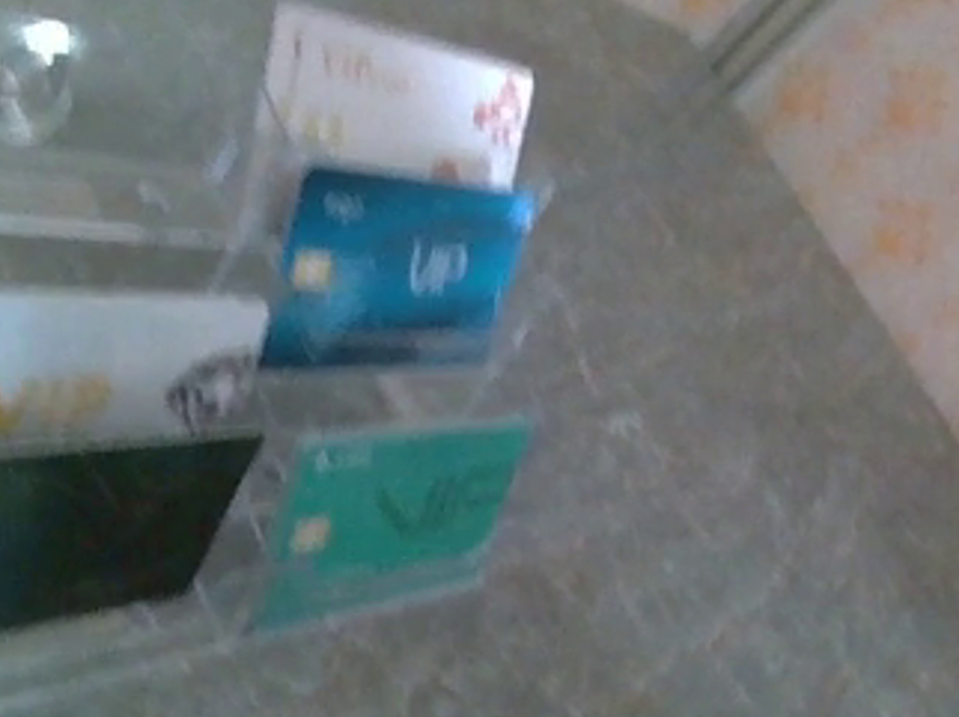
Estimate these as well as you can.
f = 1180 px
Sliding the bright blue card near <400, 266> straight sideways in the image until it meets the silvery card near <25, 355>, which direction would it travel: left or right? -> left
Turn the photo upside down with a half-turn. Is the silvery card near <25, 355> then to the left or right of the white card near <400, 93>? -> right
If I exchange the positions of the black card near <37, 534> and the bright blue card near <400, 266>, which way does the black card near <37, 534> travel in this photo, left or right? -> right
To centre the black card near <37, 534> in a zoomed-in view, which direction should the image itself be dragged, left or right? -> right
